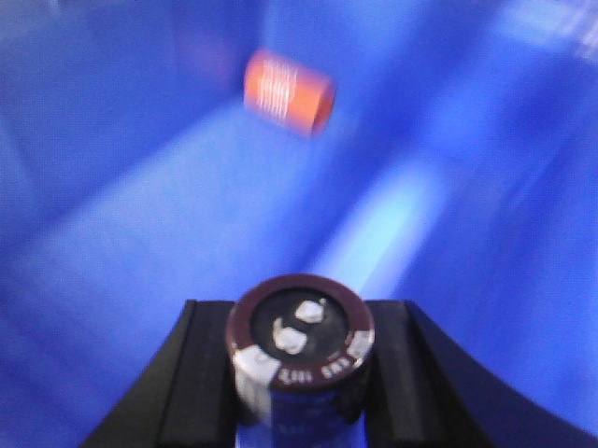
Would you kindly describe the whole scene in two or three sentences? The view looks down into what appears to be a smooth blue container, which is out of focus. Dark gripper fingers at the bottom are around a small cylindrical object with a dark, shiny end and pale markings. Farther away, near the top, a small orange-red object with whitish markings lies on the blue surface.
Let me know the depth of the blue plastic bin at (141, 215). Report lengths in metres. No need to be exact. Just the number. 0.37
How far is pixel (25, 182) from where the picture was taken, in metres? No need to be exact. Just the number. 0.31
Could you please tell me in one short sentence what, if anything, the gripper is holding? It appears to be holding a small, dark cylindrical object with a round end facing the camera.
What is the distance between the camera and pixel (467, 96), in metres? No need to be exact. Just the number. 0.42
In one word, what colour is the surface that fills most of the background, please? Blue
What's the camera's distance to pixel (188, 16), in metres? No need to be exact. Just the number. 0.37
